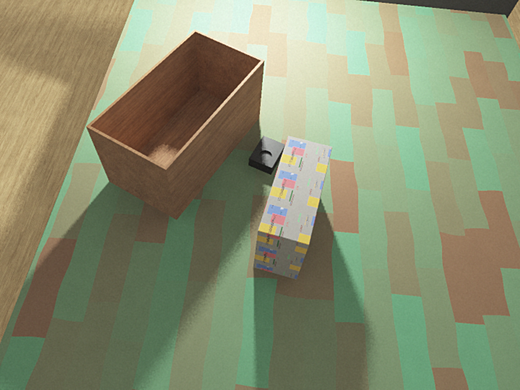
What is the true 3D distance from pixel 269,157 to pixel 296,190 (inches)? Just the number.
9
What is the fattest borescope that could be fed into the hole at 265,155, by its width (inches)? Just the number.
1
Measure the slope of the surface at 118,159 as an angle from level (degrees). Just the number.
90
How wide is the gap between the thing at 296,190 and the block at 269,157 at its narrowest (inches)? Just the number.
1
